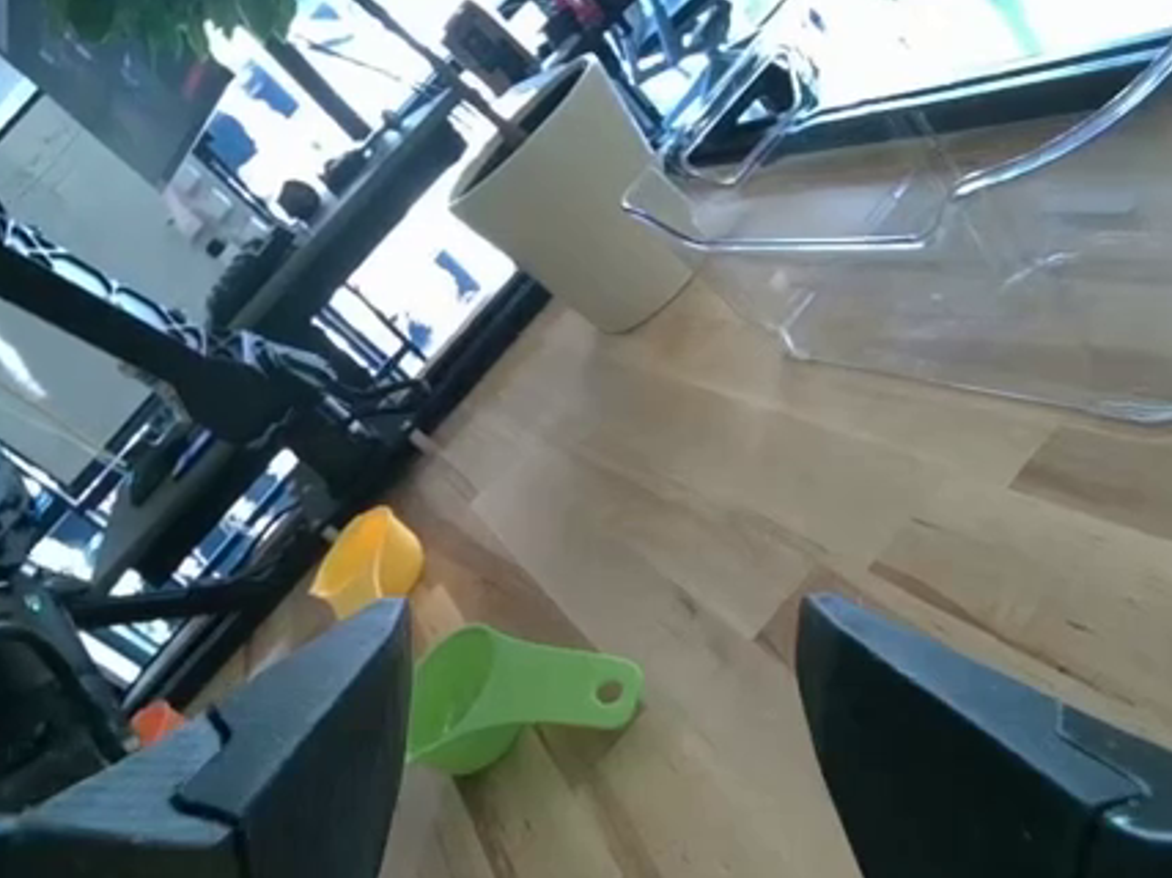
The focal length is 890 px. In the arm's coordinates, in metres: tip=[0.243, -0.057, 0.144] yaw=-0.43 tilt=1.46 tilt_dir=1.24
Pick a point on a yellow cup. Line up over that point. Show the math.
Yellow cup: pixel (369, 569)
Going straight down, the gripper lands: below the image
Error right in the image: about -0.243 m
Error up in the image: about 0.354 m
Image right, in the arm's axes = (cos(yaw), sin(yaw)) = (cos(-0.43), sin(-0.43)) = (0.909, -0.417)
Image up, in the arm's axes = (-sin(yaw), cos(yaw)) = (0.417, 0.909)
Move = error right * image right + error up * image up = -0.243 * (0.909, -0.417) + 0.354 * (0.417, 0.909) = (-0.073, 0.423) m
New position = tip + move = (0.243, -0.057) + (-0.073, 0.423) = (0.170, 0.366) m
Distance to move = sqrt((-0.073)^2 + 0.423^2) = 0.429 m
Lined up before moving (within 0.02 m)? 0.429 >= 0.02, so no
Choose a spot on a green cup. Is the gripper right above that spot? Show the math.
Green cup: pixel (498, 681)
Going straight down, the gripper lands: below the image
Error right in the image: about -0.143 m
Error up in the image: about 0.193 m
Image right, in the arm's axes = (cos(yaw), sin(yaw)) = (cos(-0.43), sin(-0.43)) = (0.909, -0.417)
Image up, in the arm's axes = (-sin(yaw), cos(yaw)) = (0.417, 0.909)
Move = error right * image right + error up * image up = -0.143 * (0.909, -0.417) + 0.193 * (0.417, 0.909) = (-0.050, 0.235) m
New position = tip + move = (0.243, -0.057) + (-0.050, 0.235) = (0.193, 0.178) m
Distance to move = sqrt((-0.050)^2 + 0.235^2) = 0.240 m
Lined up (within 0.02 m)? 0.240 >= 0.02, so no
